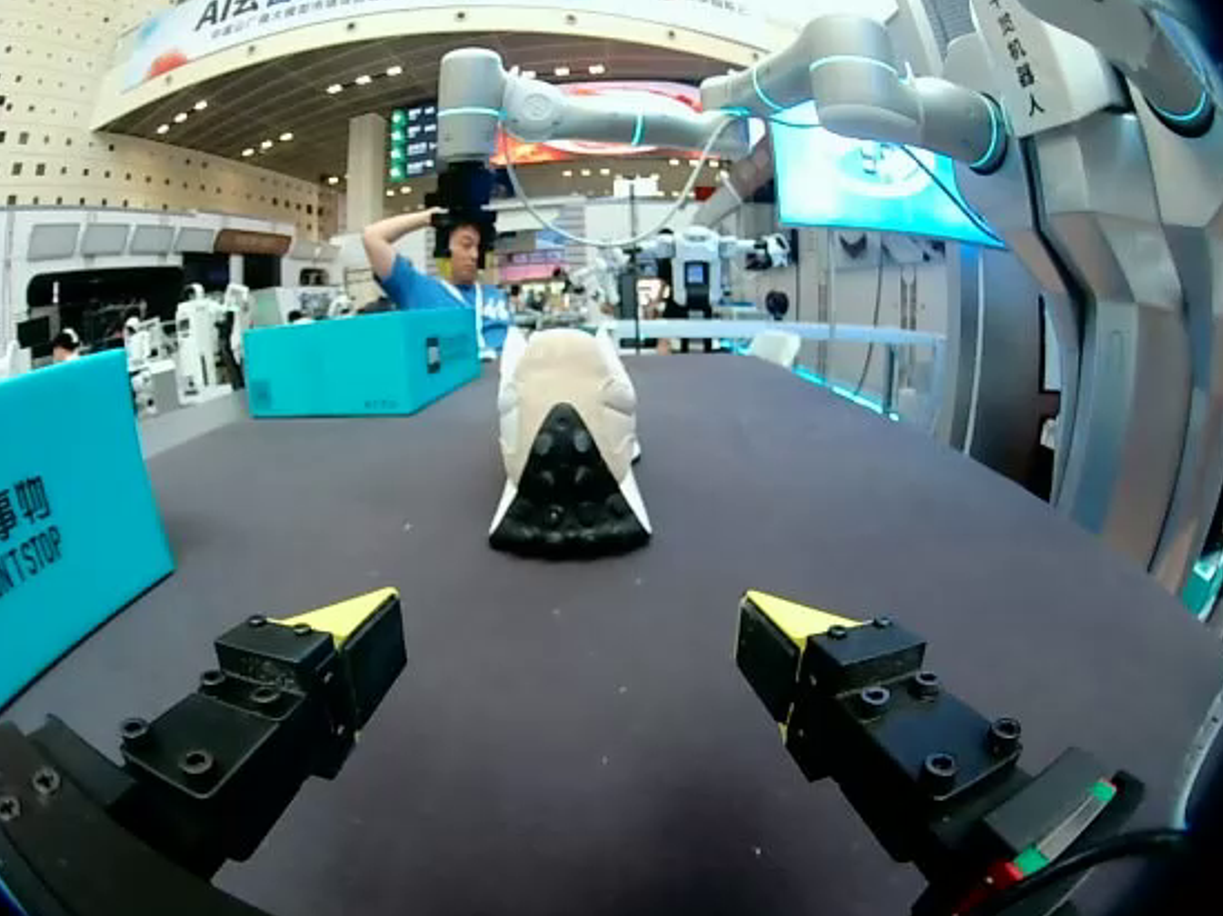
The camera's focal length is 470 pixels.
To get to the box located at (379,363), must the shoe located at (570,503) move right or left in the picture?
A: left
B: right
A
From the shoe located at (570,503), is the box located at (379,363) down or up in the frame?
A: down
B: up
B
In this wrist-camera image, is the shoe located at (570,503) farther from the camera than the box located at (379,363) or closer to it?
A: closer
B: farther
A
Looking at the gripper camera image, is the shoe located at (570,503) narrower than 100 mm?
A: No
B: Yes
B
